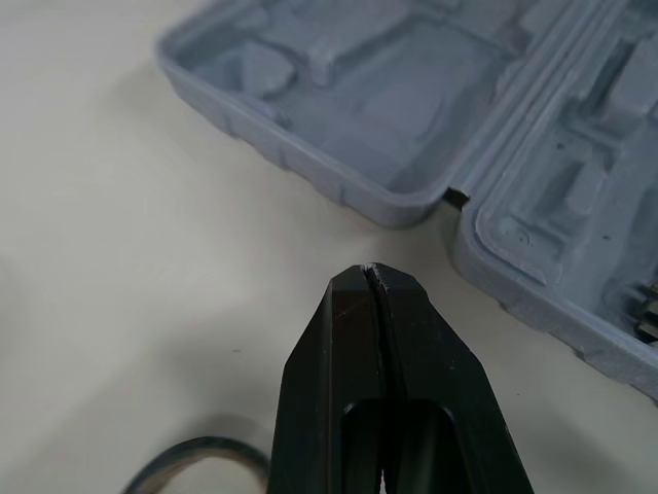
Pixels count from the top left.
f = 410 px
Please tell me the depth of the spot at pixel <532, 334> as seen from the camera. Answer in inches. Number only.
4.8
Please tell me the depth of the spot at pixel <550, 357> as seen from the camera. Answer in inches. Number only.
4.6
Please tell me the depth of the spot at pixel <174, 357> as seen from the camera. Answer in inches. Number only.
4.5
